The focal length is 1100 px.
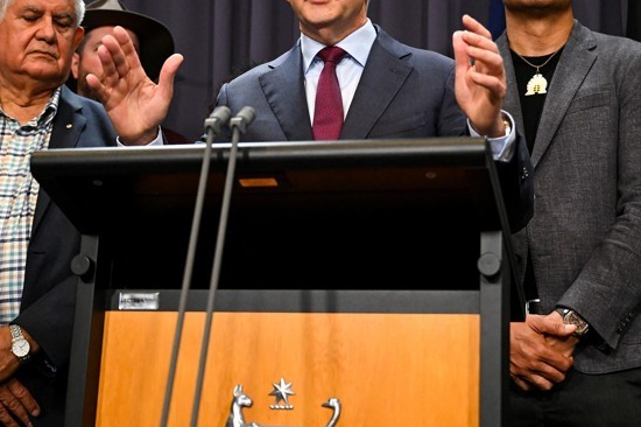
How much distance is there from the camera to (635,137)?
8.76ft

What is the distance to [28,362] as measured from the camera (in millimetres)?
2454

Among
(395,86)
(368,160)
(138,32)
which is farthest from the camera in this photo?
(138,32)

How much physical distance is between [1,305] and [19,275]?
0.25ft

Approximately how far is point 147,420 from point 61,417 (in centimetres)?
101

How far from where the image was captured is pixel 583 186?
2.63 m

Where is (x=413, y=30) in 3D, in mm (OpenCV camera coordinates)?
(339, -668, 4004)

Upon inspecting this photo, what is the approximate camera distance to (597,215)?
261 cm

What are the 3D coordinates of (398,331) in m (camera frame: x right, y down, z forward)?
(0.10, 0.16, 1.47)

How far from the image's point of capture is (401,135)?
2.26m

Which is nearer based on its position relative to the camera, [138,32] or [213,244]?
[213,244]

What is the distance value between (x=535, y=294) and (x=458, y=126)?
22.2 inches

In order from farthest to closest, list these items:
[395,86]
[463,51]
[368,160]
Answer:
1. [395,86]
2. [463,51]
3. [368,160]

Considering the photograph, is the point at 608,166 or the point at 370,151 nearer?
the point at 370,151

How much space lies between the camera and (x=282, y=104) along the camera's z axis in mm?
2417

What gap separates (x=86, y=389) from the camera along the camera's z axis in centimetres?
155

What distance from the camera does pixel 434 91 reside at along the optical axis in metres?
2.31

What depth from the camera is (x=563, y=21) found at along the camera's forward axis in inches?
117

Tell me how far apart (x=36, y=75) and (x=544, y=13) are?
1.35 metres

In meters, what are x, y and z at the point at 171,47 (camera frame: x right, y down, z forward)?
(-0.53, -0.59, 3.89)

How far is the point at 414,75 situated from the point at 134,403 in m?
1.08

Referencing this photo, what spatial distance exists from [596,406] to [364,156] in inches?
51.5

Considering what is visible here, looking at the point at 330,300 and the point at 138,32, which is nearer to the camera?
the point at 330,300
